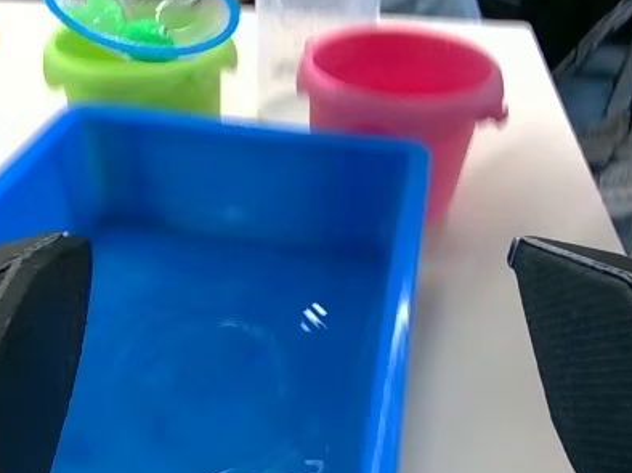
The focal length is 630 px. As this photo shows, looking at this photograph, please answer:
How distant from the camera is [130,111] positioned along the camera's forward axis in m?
0.348

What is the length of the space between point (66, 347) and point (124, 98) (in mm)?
318

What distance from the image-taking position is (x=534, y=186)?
1.501 feet

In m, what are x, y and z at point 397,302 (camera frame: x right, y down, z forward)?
(0.029, 0.024, 0.231)

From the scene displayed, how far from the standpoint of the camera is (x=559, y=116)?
1.789 ft

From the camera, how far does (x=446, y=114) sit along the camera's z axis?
352 mm

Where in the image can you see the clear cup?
[318,26]

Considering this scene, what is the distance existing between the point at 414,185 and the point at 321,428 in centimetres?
12.1

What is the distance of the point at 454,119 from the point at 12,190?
0.232 m

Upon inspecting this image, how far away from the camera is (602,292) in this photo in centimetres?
7.8

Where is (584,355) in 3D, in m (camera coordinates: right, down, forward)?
(0.034, 0.015, 0.082)

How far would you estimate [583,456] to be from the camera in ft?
0.267

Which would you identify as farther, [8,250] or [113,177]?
[113,177]

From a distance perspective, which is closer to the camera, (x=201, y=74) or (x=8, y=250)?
(x=8, y=250)

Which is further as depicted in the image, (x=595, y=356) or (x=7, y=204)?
(x=7, y=204)

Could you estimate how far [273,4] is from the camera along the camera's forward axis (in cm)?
48.9

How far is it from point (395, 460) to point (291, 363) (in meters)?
0.118

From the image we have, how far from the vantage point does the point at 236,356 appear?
297 millimetres
